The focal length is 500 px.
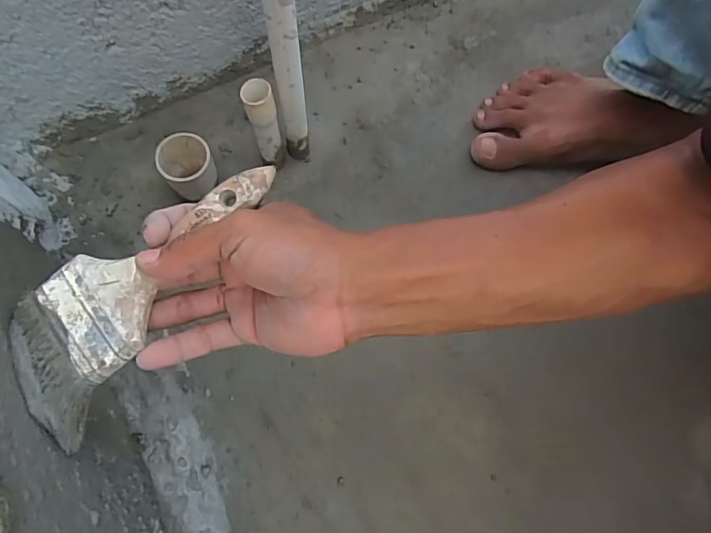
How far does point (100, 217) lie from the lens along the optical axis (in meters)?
0.457

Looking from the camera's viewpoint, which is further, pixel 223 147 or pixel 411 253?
pixel 223 147

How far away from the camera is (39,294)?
0.956 ft

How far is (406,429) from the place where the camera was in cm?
43.7

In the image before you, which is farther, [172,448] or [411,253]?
[172,448]

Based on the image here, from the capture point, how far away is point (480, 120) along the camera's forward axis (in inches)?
20.18

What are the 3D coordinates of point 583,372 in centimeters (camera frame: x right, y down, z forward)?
(20.4, 9.5, 45.7)

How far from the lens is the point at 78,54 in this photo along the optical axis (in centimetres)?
38.7

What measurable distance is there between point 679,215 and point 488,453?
0.247 meters

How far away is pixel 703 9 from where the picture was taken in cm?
36.3

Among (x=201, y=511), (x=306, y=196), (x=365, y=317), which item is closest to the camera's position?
(x=365, y=317)

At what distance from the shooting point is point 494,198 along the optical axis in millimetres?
493

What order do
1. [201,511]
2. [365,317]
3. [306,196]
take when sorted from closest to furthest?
[365,317], [201,511], [306,196]

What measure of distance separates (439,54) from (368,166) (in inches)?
6.02

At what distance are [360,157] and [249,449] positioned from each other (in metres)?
0.296

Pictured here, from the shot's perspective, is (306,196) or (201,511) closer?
(201,511)

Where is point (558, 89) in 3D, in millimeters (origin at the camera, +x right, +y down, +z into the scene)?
(203, -178, 510)

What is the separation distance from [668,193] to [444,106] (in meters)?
0.274

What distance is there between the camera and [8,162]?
16.34 inches

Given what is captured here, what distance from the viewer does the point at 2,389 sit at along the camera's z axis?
0.848 feet

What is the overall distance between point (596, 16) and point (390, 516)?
0.560m

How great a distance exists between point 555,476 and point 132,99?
510 millimetres

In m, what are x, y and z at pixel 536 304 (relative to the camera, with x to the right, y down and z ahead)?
(0.106, 0.022, 0.298)
